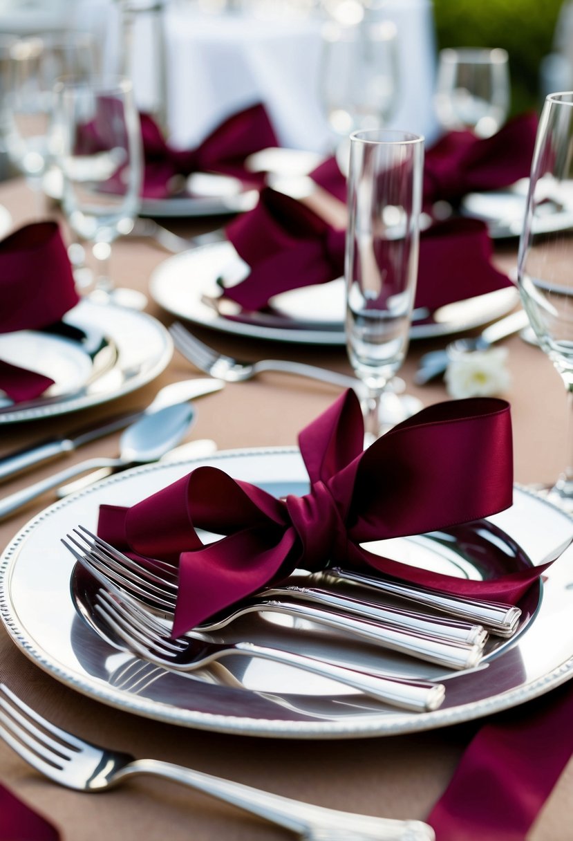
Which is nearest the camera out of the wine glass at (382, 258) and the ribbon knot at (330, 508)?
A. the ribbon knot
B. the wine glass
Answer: A.
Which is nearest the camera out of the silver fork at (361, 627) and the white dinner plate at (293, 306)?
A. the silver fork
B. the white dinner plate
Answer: A.
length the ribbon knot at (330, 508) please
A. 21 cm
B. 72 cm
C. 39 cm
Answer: A.
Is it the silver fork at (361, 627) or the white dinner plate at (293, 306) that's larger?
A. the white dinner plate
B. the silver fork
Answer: A.
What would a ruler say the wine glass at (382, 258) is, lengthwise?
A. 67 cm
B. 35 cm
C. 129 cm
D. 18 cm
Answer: D.
